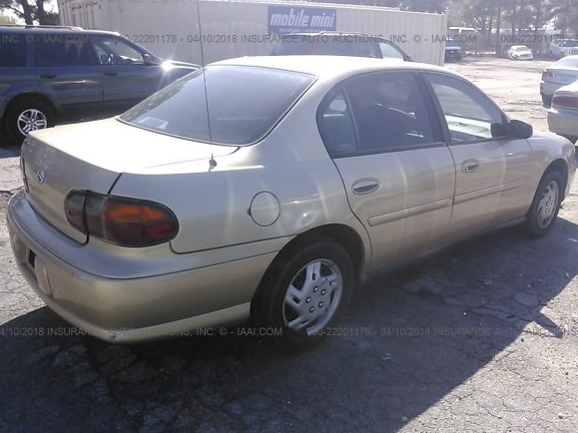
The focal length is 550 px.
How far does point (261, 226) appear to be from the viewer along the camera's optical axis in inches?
106

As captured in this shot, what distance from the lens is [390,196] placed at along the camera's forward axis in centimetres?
329

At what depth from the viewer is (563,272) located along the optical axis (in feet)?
14.2

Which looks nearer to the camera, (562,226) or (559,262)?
(559,262)

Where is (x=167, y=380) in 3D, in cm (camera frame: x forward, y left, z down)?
(286, 63, 85)

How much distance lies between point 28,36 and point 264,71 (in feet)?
21.0

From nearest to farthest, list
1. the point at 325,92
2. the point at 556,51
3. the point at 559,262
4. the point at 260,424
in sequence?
the point at 260,424 → the point at 325,92 → the point at 559,262 → the point at 556,51

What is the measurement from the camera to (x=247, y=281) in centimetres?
272

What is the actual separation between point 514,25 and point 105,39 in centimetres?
6550

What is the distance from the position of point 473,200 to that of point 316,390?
1.92 meters

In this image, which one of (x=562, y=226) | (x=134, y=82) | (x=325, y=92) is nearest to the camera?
(x=325, y=92)

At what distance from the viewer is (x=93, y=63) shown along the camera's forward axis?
8892 mm

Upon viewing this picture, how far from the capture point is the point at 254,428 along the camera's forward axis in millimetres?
2546

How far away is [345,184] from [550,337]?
5.38 ft

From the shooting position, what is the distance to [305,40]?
11.0m

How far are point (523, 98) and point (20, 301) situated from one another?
53.8ft

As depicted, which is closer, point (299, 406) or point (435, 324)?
point (299, 406)

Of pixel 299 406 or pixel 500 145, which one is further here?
pixel 500 145

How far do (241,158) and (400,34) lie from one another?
1901 cm

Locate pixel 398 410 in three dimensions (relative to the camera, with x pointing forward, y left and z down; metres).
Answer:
(2.71, -0.54, 0.95)

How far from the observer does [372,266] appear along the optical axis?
341cm

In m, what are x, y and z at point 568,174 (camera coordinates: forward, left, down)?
(5.07, -2.59, -0.39)

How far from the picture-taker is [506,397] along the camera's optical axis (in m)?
2.83
